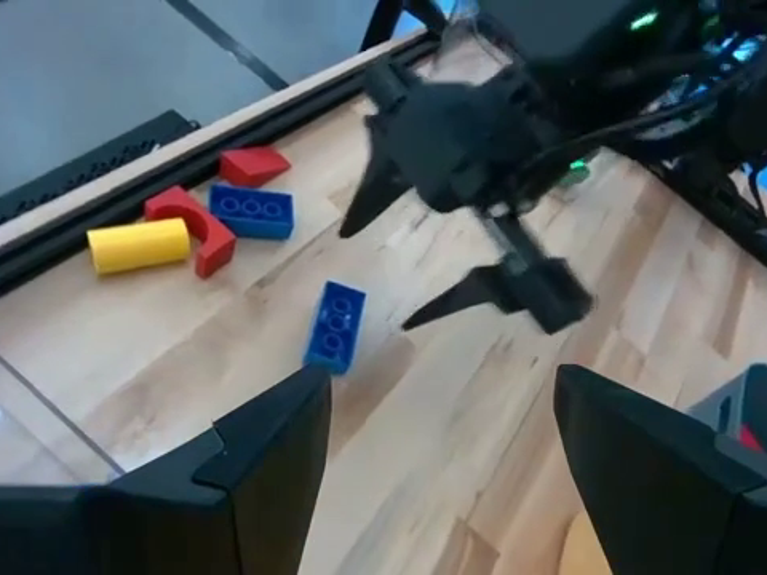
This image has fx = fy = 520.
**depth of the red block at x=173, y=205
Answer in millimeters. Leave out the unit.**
366

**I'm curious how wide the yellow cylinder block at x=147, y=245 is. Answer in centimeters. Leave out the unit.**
2.8

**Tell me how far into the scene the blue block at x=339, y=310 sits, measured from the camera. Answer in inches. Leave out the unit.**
15.2

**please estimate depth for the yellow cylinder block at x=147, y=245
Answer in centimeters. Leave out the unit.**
34.9

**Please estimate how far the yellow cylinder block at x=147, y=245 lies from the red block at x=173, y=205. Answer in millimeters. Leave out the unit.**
36

